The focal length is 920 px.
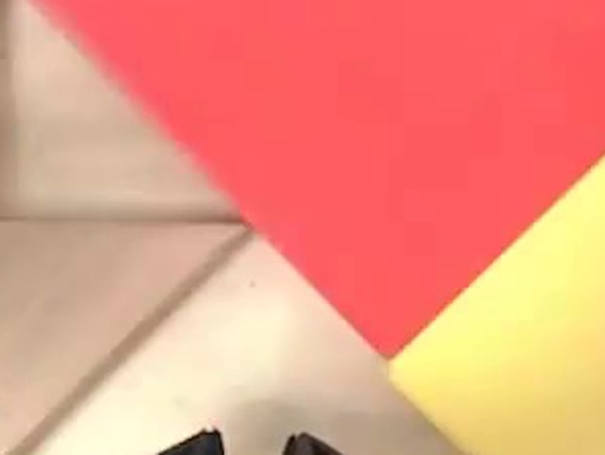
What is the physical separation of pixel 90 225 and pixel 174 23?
28mm

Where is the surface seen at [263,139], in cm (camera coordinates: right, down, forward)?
(-0.5, -1.1, 11.7)

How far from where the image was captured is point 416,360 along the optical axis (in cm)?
12.0

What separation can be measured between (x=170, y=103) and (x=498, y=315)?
0.050 metres

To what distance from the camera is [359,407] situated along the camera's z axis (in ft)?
0.413

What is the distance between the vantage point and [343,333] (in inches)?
4.95

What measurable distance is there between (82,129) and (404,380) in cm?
5.3

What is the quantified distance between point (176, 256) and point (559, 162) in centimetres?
5.0

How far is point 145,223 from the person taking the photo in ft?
0.399

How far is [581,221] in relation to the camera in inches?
4.71

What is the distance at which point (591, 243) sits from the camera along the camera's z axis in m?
0.120

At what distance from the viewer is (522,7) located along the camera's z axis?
118 millimetres

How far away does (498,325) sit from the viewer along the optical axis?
12.0 centimetres

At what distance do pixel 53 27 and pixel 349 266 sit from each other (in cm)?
4.8

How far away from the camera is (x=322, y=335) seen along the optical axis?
0.125 m

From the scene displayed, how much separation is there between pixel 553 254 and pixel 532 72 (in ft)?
0.075

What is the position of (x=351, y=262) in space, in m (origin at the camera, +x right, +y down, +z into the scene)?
(0.006, 0.004, 0.119)

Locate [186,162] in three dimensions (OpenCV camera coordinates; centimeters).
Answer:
(-1.5, -0.9, 12.2)
